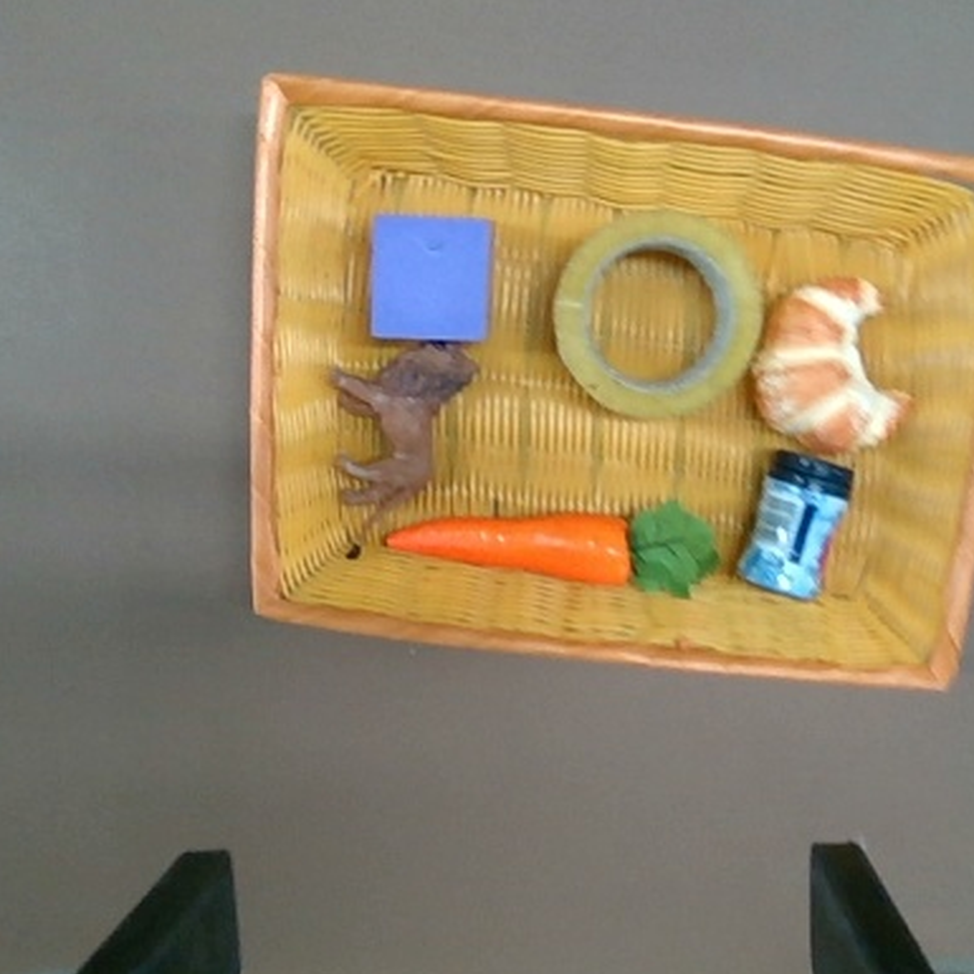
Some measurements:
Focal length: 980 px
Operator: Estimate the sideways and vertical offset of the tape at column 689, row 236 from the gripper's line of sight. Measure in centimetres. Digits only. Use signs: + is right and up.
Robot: (6.8, 16.2)
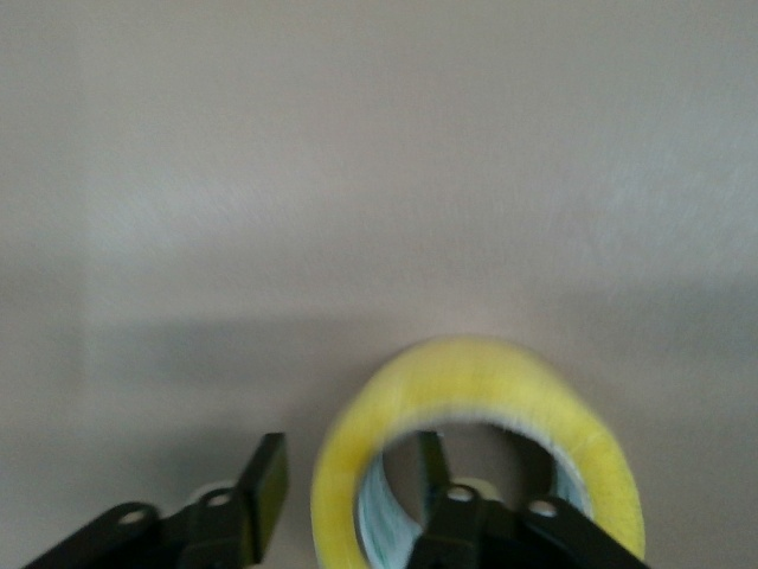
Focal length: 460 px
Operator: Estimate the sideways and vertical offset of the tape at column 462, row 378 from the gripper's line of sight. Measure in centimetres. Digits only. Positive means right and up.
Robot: (3.8, 3.0)
